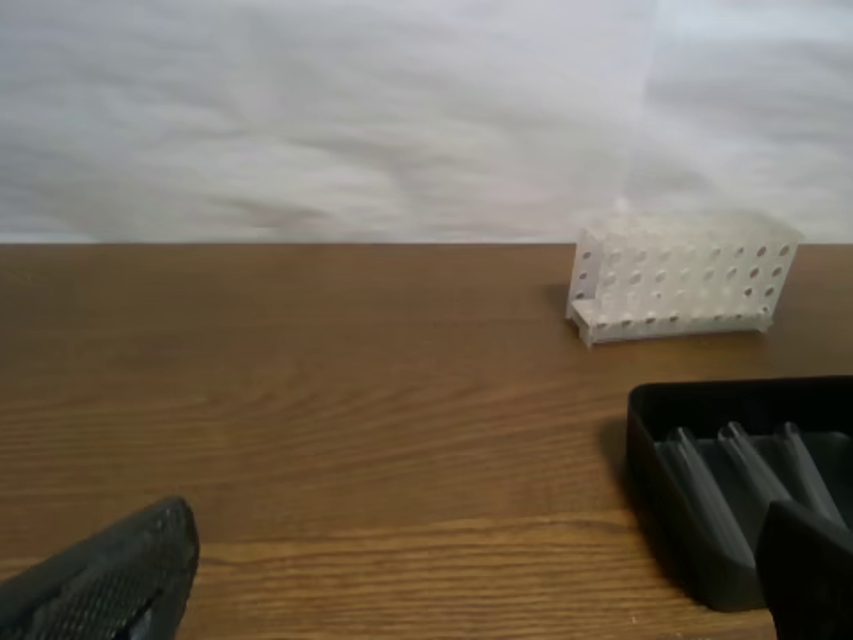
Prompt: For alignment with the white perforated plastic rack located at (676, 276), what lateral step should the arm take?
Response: right 15.5 cm

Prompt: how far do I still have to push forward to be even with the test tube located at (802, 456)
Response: 22.1 cm

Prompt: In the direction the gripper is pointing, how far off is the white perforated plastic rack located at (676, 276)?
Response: 37.3 cm

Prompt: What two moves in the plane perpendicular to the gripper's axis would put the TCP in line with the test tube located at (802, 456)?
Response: right 20.1 cm, down 16.2 cm

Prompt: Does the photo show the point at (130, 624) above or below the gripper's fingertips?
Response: below

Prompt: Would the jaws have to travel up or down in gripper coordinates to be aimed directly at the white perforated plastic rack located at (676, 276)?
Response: down

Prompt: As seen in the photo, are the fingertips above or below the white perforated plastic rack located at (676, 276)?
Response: below

